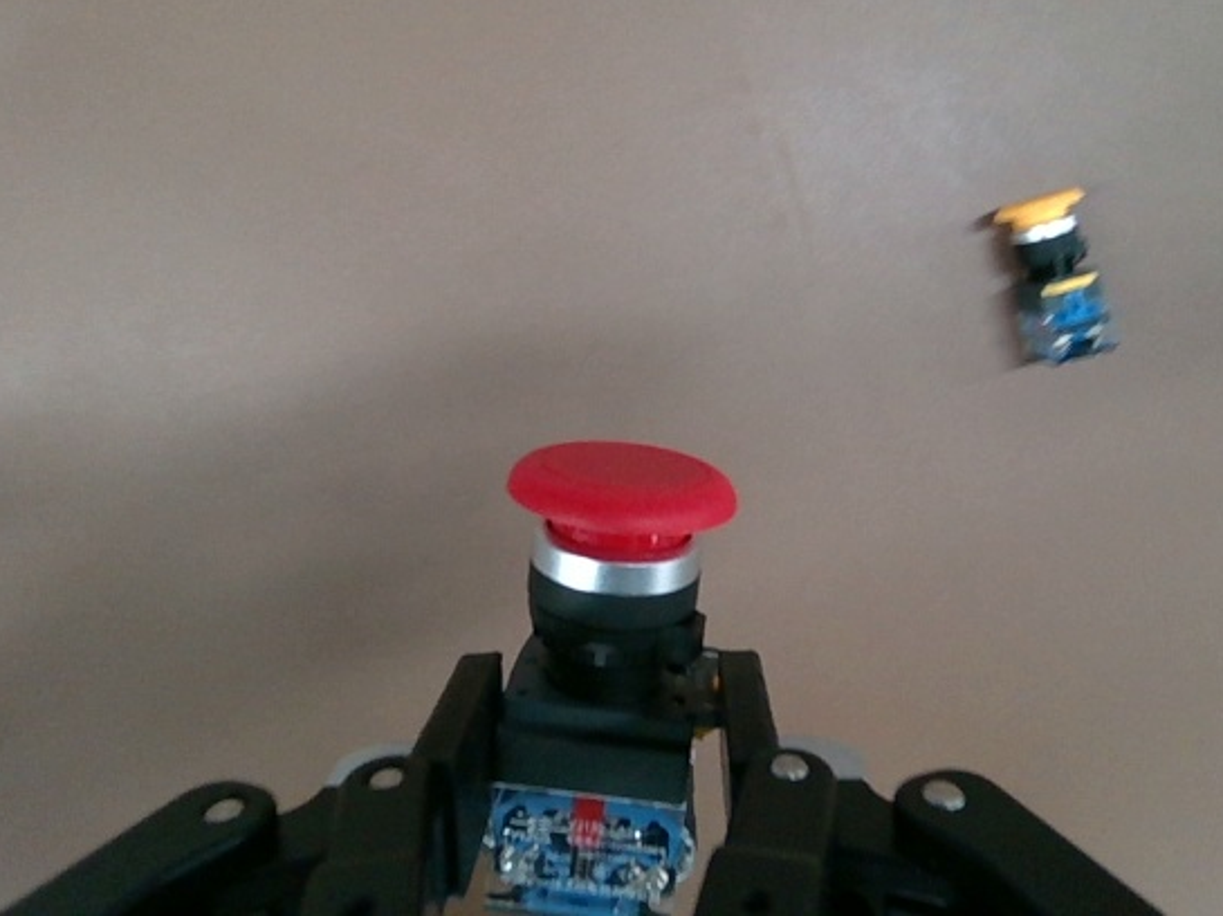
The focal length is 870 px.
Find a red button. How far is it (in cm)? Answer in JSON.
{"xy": [611, 499], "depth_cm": 13.5}
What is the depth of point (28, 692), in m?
0.461
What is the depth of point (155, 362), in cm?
43.7
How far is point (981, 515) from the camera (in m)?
0.447
